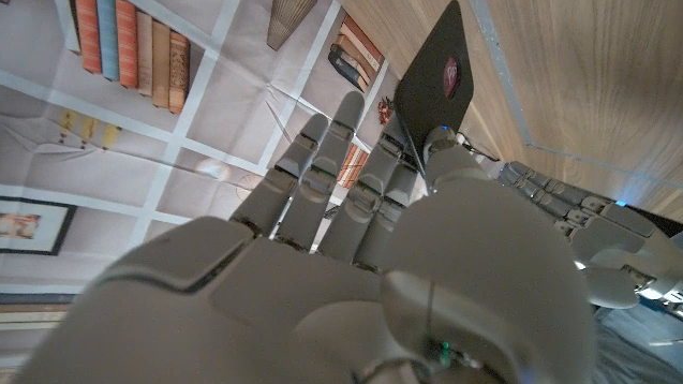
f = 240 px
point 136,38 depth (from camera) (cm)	34
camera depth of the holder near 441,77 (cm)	13
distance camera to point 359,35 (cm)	51
